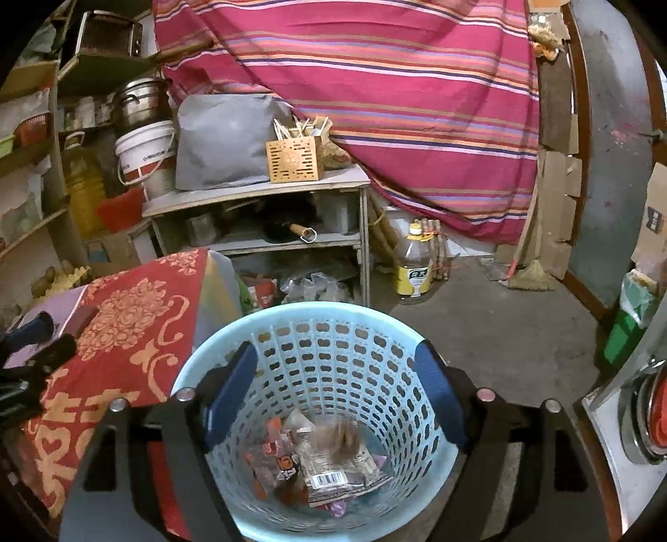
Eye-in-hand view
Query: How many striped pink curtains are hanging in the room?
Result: Just one
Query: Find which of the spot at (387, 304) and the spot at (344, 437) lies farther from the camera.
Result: The spot at (387, 304)
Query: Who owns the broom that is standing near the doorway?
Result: Can't tell from the photo
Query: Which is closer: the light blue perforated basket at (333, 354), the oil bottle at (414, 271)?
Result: The light blue perforated basket
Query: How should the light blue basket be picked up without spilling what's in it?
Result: Grip it firmly by the rim on opposite sides and keep it upright as you lift.
